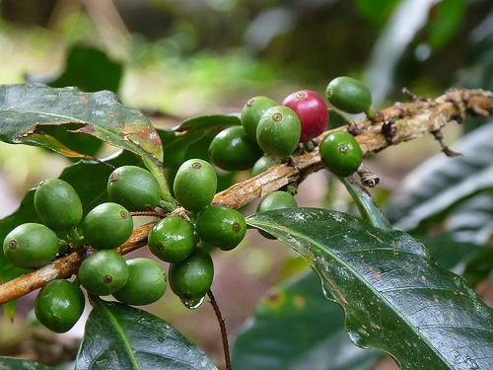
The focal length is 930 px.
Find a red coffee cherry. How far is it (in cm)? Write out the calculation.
Pixel: (309, 112)
Edge pixels: (299, 91), (318, 134)
Apparent span = sqrt((318 - 299)^2 + (134 - 91)^2) = 47 px
True span ≈ 1.3 cm
Distance = focal length * true span / apparent span = 930 * 1.3 / 47 = 25.7 cm
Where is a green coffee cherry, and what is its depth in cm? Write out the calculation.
Pixel: (31, 246)
Edge pixels: (3, 249), (57, 243)
Apparent span = sqrt((57 - 3)^2 + (249 - 243)^2) = 54 px
True span ≈ 1.3 cm
Distance = focal length * true span / apparent span = 930 * 1.3 / 54 = 22.4 cm
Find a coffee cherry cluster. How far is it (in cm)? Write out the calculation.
Pixel: (292, 129)
Edge pixels: (209, 151), (371, 110)
Apparent span = sqrt((371 - 209)^2 + (151 - 110)^2) = 167 px
True span ≈ 4.6 cm
Distance = focal length * true span / apparent span = 930 * 4.6 / 167 = 25.6 cm
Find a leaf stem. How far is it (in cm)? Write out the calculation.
Pixel: (160, 180)
Edge pixels: (144, 157), (173, 203)
Apparent span = sqrt((173 - 144)^2 + (203 - 157)^2) = 54 px
True span ≈ 1.5 cm
Distance = focal length * true span / apparent span = 930 * 1.5 / 54 = 25.8 cm
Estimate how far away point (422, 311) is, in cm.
22.9
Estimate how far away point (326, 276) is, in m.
0.23
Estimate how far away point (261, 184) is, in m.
0.25
